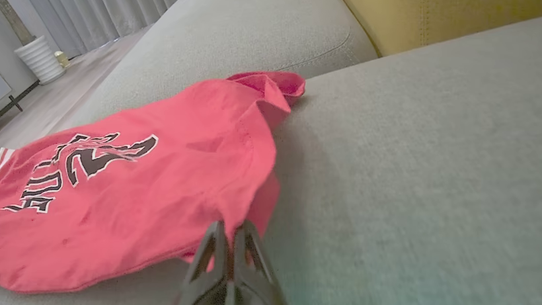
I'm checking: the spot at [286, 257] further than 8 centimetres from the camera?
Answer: yes
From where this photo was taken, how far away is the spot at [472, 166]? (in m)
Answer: I'd estimate 0.17 metres.
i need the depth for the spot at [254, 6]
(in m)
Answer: Somewhere near 0.70 metres.
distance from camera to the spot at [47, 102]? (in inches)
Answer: Looks like 95 inches.
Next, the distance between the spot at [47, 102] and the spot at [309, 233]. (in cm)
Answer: It's about 290 centimetres.
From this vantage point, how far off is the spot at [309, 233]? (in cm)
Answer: 16 centimetres, roughly.
